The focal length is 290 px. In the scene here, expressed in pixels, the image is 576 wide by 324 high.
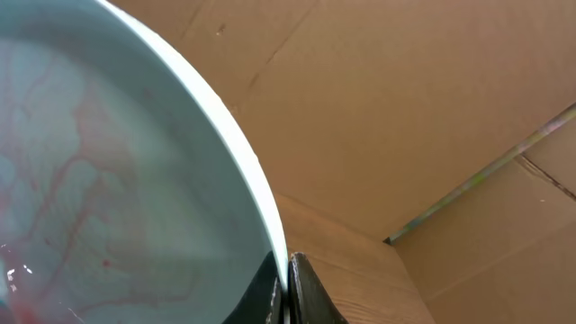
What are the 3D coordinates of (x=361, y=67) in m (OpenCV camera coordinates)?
(0.152, -0.187, 0.582)

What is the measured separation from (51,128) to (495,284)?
2.913 feet

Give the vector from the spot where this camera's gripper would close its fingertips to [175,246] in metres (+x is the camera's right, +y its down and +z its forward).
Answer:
(-0.044, 0.000, 0.024)

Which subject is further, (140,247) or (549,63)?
(549,63)

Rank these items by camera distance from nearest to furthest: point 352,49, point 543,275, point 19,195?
1. point 19,195
2. point 352,49
3. point 543,275

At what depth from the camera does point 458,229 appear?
808 mm

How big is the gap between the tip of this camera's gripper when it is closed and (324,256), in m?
0.60

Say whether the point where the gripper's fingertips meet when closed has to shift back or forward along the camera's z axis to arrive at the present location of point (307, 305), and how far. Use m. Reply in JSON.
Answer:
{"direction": "back", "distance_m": 0.035}

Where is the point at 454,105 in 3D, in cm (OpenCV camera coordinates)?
(39.6, -12.9, 67.8)

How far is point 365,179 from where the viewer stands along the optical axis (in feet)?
2.51

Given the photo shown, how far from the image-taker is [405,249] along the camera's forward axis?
0.89 metres

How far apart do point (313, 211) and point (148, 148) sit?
70.3 centimetres

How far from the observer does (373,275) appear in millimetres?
736

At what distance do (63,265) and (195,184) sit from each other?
0.08 m

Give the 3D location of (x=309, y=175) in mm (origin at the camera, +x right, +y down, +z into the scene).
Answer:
(59, 35, 722)

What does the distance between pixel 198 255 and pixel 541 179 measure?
35.33 inches

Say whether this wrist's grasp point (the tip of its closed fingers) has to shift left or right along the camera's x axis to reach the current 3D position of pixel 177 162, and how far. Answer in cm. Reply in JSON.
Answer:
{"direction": "left", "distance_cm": 4.0}

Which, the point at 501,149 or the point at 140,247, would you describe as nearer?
the point at 140,247

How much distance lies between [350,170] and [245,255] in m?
0.66

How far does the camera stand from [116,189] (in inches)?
4.74

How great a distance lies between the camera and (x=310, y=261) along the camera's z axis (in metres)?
0.61

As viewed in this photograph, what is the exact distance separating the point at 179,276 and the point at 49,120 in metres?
0.08

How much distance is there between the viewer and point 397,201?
837 millimetres

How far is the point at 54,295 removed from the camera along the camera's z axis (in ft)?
0.43

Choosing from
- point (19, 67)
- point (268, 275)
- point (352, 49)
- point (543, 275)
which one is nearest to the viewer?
point (268, 275)

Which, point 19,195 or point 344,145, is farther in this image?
point 344,145

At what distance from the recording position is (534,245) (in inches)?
26.45
